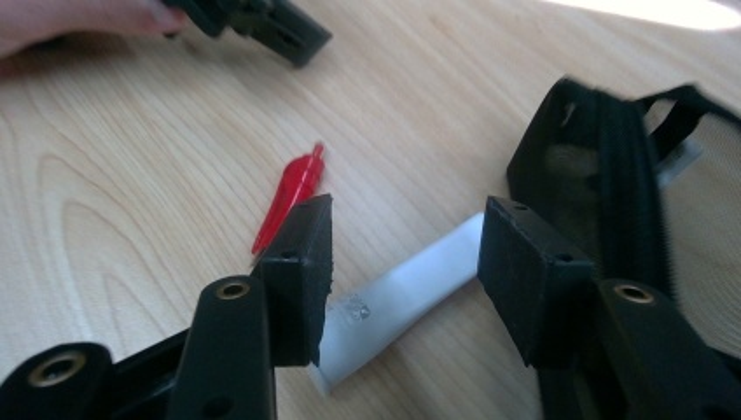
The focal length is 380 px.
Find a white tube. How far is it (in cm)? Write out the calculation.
Location: (411, 289)
Endpoints: (382, 276), (415, 321)
Size in pixels = sqrt((415 - 382)^2 + (321 - 276)^2) = 56 px
Physical size: about 2.0 cm
Depth = focal length * physical size / size in pixels = 380 * 2.0 / 56 = 13.6 cm
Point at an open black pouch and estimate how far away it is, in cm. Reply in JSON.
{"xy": [603, 165], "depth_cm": 10.7}
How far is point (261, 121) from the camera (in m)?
0.189
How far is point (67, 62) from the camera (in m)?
0.192
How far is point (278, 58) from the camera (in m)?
0.211
